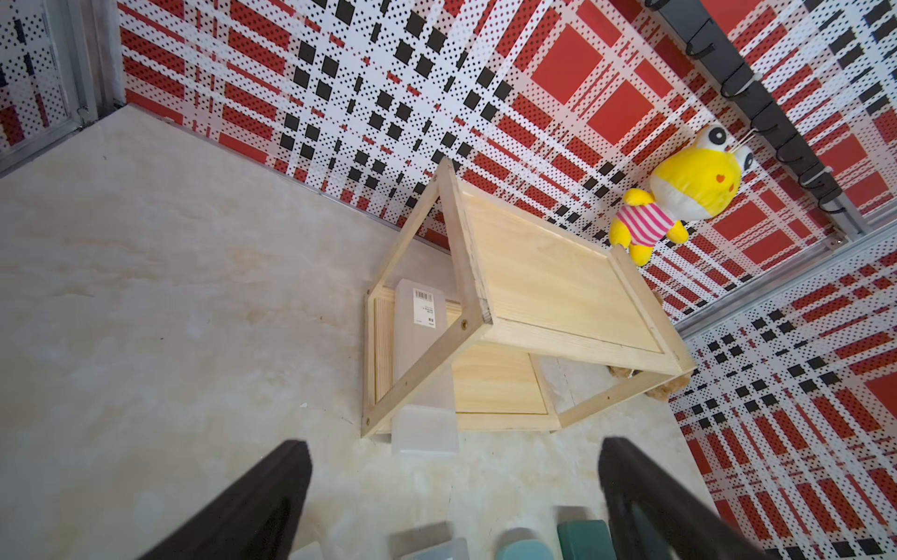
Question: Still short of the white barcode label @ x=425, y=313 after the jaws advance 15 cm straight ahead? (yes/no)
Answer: yes

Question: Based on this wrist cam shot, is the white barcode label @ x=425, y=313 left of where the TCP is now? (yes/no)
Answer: yes

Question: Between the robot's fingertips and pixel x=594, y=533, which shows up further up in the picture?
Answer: the robot's fingertips

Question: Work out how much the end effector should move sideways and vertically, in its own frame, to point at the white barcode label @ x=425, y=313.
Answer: 3.7 cm left, 14.8 cm down

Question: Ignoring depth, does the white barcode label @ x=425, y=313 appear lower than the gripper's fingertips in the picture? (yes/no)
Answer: no

